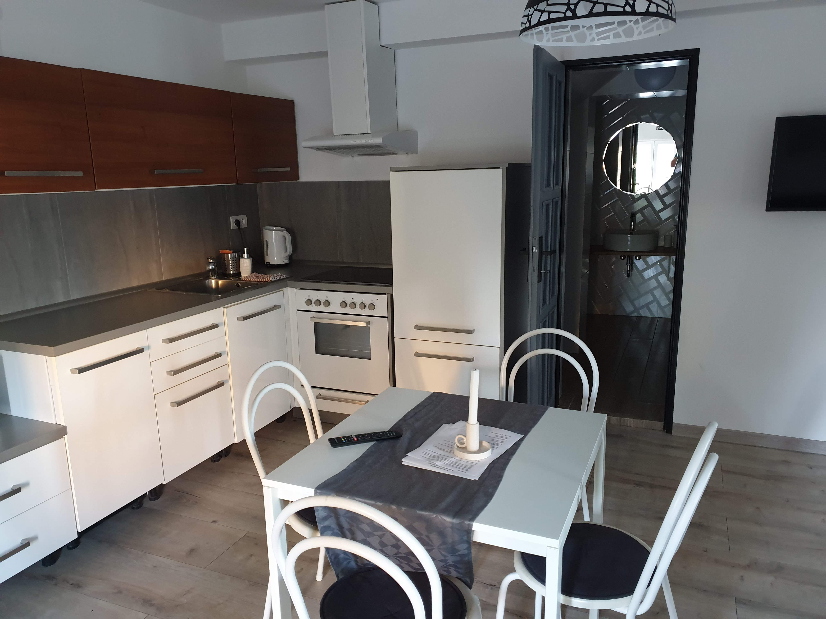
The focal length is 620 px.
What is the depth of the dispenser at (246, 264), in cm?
385.7
